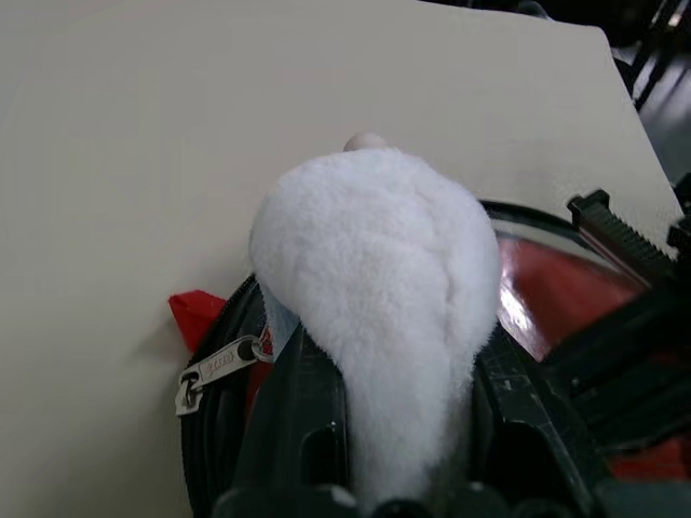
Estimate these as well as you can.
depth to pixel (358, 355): 63 mm
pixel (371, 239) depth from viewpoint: 69 mm
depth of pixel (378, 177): 80 mm
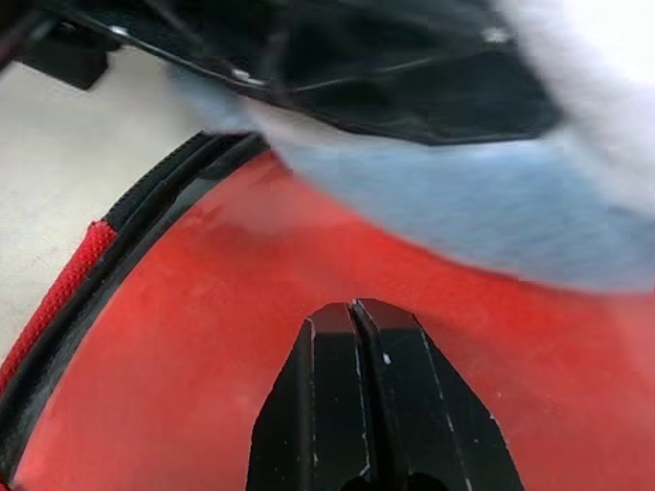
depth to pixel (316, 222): 113 mm
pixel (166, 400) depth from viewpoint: 98 mm
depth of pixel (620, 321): 99 mm
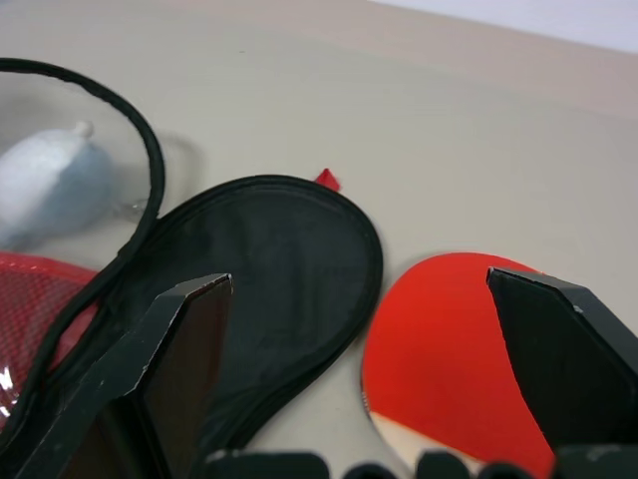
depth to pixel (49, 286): 239 mm
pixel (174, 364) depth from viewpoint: 67 mm
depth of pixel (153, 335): 66 mm
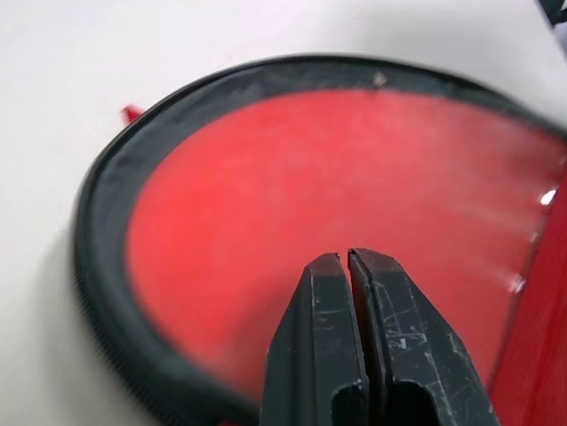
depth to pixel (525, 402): 96 mm
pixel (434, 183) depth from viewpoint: 150 mm
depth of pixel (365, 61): 203 mm
